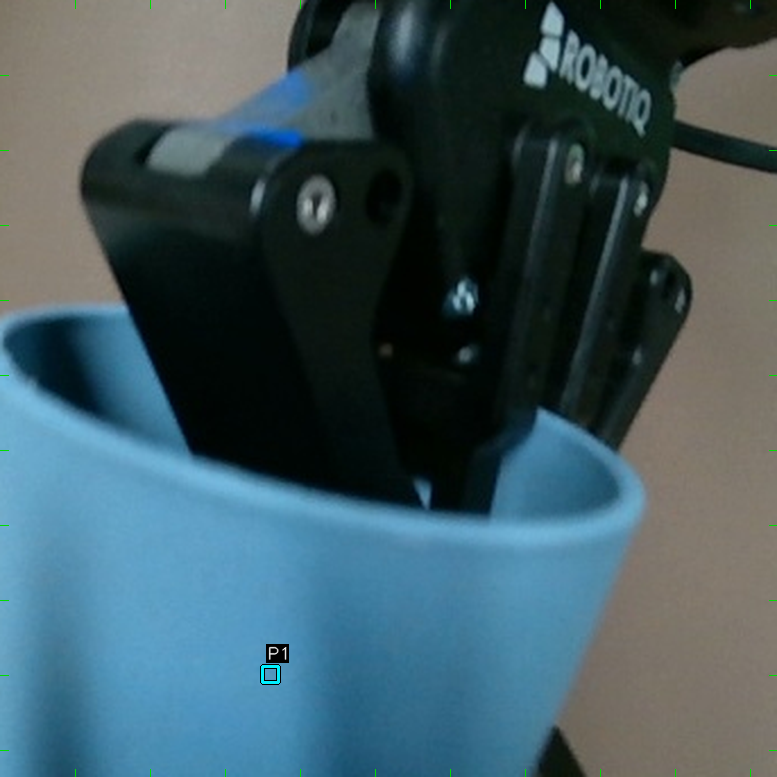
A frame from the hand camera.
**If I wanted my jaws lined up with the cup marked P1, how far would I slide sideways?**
right by 5 mm

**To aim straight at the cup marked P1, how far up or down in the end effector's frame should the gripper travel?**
up by 40 mm

